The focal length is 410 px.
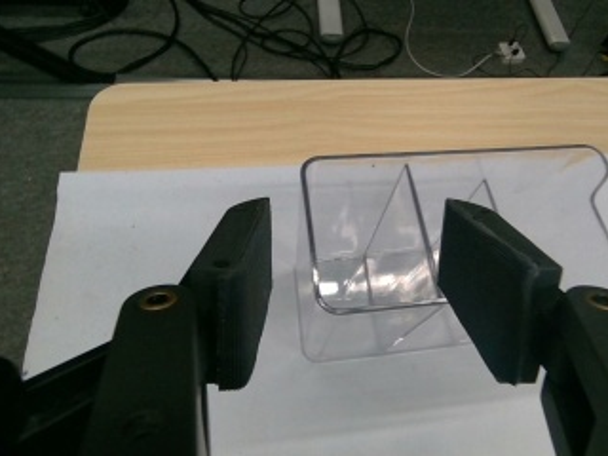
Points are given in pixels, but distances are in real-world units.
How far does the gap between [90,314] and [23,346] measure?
0.775 metres

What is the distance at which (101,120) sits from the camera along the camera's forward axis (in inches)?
12.15

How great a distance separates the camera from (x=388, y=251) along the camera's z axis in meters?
0.248

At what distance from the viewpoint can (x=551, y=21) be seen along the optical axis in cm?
127.8

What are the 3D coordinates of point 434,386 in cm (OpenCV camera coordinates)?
(7.0, 8.5, 21.7)

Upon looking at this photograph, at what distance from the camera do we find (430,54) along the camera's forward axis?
1250 mm

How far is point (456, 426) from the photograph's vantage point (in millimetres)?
209

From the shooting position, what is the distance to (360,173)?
0.547 feet

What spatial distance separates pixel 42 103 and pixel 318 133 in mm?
1070

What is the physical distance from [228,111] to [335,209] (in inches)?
6.32

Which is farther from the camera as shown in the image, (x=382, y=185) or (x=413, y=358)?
(x=413, y=358)

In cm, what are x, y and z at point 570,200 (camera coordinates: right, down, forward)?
(11.9, -1.2, 17.6)

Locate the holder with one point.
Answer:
(422,257)

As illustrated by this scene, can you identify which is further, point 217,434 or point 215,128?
point 215,128

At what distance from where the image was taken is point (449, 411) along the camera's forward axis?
212 mm

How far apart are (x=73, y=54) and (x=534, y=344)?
4.506 feet

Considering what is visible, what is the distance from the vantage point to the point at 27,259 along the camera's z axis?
0.923m
